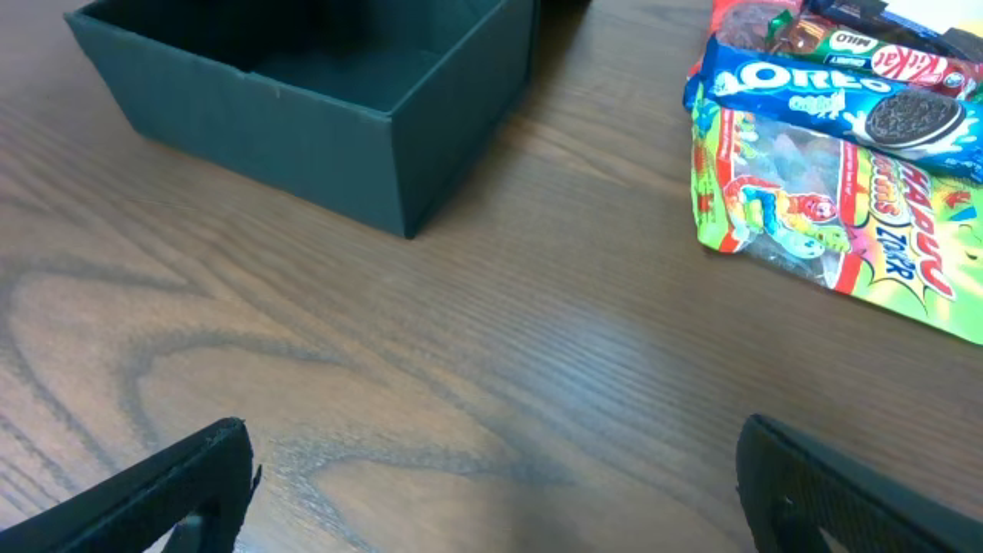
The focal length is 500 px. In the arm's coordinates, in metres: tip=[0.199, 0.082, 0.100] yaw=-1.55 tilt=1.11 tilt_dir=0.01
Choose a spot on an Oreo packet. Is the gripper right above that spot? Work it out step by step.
Oreo packet: at (919, 125)
Where the gripper would land: below the image
Gap right in the image ≈ 0.261 m
Gap up in the image ≈ 0.225 m
Image right, in the arm's axes = (cos(yaw), sin(yaw)) = (cos(-1.55), sin(-1.55)) = (0.021, -1.000)
Image up, in the arm's axes = (-sin(yaw), cos(yaw)) = (1.000, 0.021)
Move = gap right × image right + gap up × image up = 0.261 × (0.021, -1.000) + 0.225 × (1.000, 0.021) = (0.230, -0.256) m
Target = tip + move = (0.199, 0.082) + (0.230, -0.256) = (0.429, -0.174) m
Distance to move = √(0.230² + (-0.256)²) = 0.344 m
Lined up (within 0.02 m)? 0.344 ≥ 0.02, so no
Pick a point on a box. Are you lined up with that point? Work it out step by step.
Box: at (370, 132)
Where the gripper would land: below the image
Gap right in the image ≈ -0.051 m
Gap up in the image ≈ 0.152 m
Image right, in the arm's axes = (cos(yaw), sin(yaw)) = (cos(-1.55), sin(-1.55)) = (0.021, -1.000)
Image up, in the arm's axes = (-sin(yaw), cos(yaw)) = (1.000, 0.021)
Move = gap right × image right + gap up × image up = -0.051 × (0.021, -1.000) + 0.152 × (1.000, 0.021) = (0.151, 0.054) m
Target = tip + move = (0.199, 0.082) + (0.151, 0.054) = (0.350, 0.136) m
Distance to move = √(0.151² + 0.054²) = 0.160 m
Lined up (within 0.02 m)? 0.160 ≥ 0.02, so no
